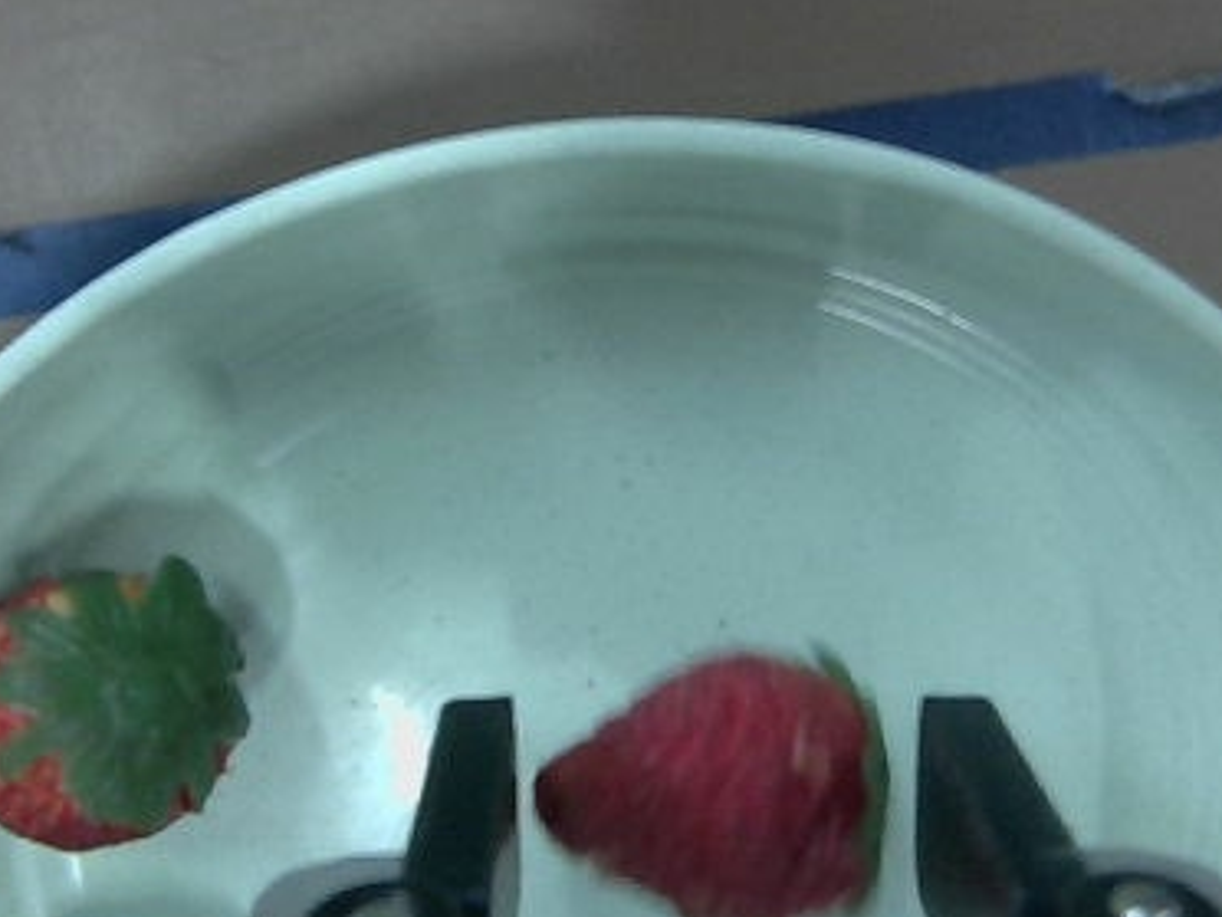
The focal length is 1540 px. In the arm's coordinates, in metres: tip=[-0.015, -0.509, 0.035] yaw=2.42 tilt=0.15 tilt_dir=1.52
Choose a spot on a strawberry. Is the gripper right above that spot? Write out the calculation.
Strawberry: at (87, 691)
Spot straight below the gripper: (725, 782)
Error right in the picture ≈ -0.063 m
Error up in the picture ≈ 0.013 m
Picture right, in the arm's axes = (cos(yaw), sin(yaw)) = (cos(2.42), sin(2.42)) = (-0.751, 0.661)
Picture up, in the arm's axes = (-sin(yaw), cos(yaw)) = (-0.661, -0.751)
Move = error right × picture right + error up × picture up = -0.063 × (-0.751, 0.661) + 0.013 × (-0.661, -0.751) = (0.039, -0.051) m
Target = tip + move = (-0.015, -0.509) + (0.039, -0.051) = (0.024, -0.560) m
Length of the move = √(0.039² + (-0.051)²) = 0.064 m
Lined up (within 0.02 m)? 0.064 ≥ 0.02, so no
